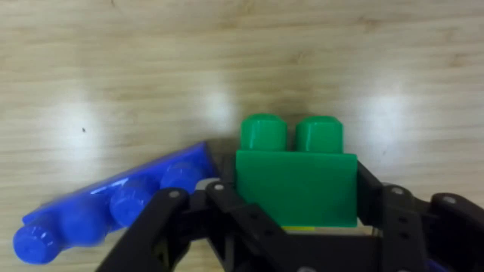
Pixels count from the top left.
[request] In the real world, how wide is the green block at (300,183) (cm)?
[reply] 6.3 centimetres
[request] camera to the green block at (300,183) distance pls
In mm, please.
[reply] 141 millimetres
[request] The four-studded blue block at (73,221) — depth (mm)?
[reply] 156 millimetres
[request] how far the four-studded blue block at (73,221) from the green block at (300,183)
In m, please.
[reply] 0.127 metres
